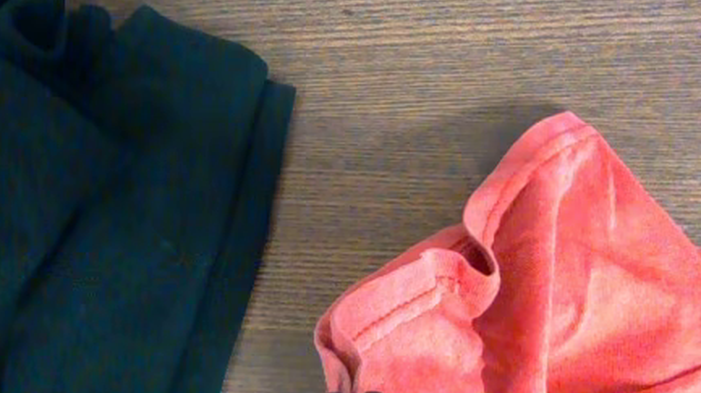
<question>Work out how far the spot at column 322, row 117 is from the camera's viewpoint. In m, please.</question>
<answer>approximately 0.221 m</answer>
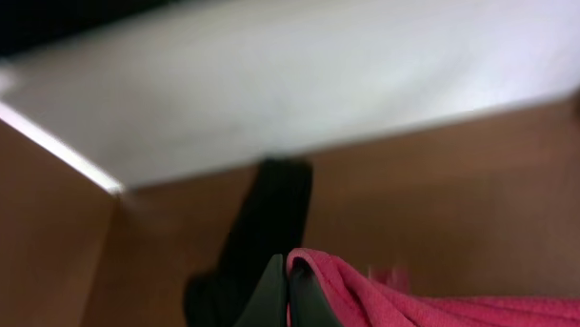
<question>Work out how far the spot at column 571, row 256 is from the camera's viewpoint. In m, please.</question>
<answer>approximately 0.506 m</answer>
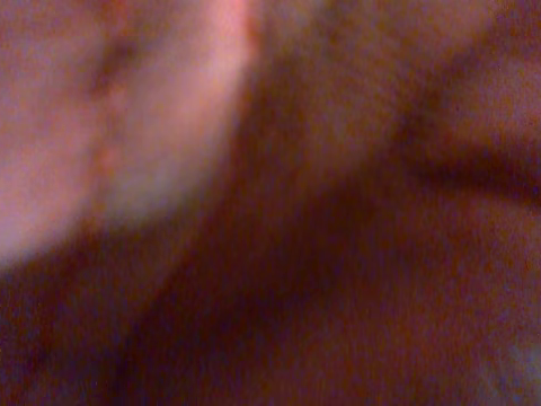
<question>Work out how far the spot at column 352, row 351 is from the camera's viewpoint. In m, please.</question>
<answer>approximately 0.054 m</answer>
